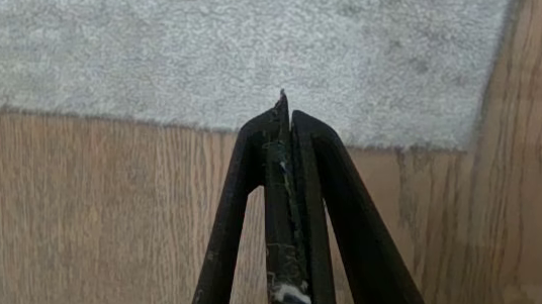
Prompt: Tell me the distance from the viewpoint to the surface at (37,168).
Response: around 49.9 centimetres

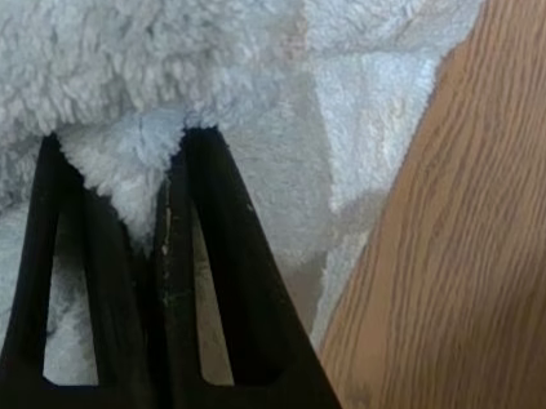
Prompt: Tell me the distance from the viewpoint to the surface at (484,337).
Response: around 59.0 centimetres

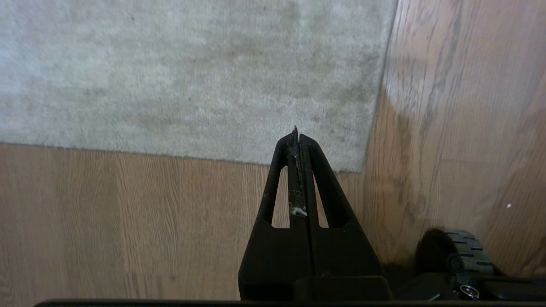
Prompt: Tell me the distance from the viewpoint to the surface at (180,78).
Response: around 49.6 centimetres

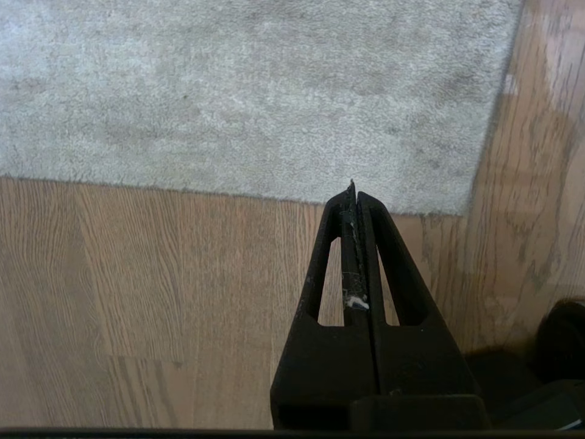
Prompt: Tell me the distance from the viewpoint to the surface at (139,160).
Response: around 48.3 centimetres

